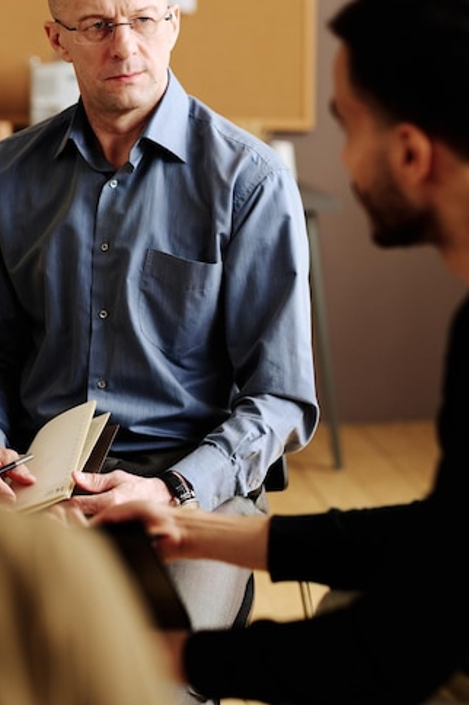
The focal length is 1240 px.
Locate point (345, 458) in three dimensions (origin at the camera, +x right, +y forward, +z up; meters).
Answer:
(0.33, 3.67, -0.31)

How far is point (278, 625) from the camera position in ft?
3.76

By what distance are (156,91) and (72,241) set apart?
0.86ft

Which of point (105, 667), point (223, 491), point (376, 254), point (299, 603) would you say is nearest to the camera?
point (105, 667)

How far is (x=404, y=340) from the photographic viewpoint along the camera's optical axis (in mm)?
3900

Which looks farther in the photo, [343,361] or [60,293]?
[343,361]

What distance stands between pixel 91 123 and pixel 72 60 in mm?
103

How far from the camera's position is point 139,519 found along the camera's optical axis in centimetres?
137

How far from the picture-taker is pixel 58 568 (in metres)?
0.68

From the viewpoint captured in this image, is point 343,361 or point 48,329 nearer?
point 48,329

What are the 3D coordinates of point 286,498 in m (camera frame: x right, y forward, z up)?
(0.14, 3.34, -0.39)

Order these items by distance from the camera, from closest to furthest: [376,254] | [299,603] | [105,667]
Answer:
[105,667] → [299,603] → [376,254]

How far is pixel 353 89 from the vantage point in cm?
121

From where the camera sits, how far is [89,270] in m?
1.89

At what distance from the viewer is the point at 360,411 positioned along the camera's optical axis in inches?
155

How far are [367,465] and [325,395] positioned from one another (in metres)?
0.29

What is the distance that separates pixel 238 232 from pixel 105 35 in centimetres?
37

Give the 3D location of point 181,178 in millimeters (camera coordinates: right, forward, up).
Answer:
(-81, 1894, 267)

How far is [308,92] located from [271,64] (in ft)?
0.45

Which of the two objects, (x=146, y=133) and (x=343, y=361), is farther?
(x=343, y=361)

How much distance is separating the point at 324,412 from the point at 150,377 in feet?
6.79

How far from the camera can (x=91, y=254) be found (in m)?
1.90

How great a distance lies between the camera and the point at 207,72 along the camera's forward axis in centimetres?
356
